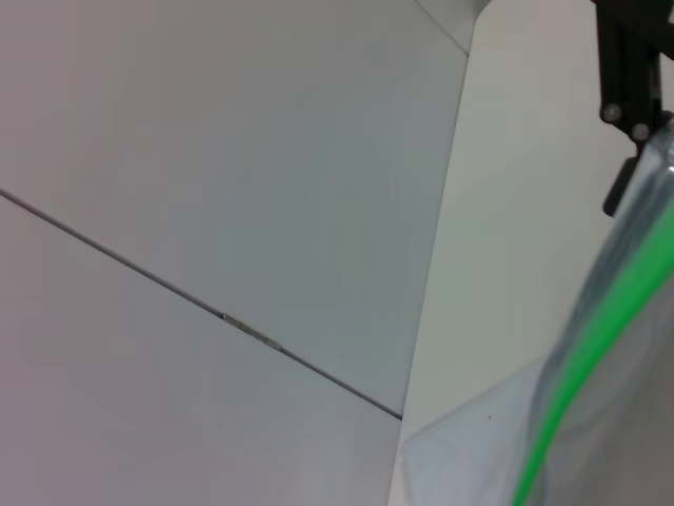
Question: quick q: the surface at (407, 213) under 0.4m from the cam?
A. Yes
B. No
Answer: B.

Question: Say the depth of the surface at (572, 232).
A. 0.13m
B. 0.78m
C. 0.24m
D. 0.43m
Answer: D.

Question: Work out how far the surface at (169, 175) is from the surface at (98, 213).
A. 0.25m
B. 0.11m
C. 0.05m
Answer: C.

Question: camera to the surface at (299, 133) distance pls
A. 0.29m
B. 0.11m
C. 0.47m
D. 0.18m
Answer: C.

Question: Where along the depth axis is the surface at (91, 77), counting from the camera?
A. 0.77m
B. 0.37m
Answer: B.

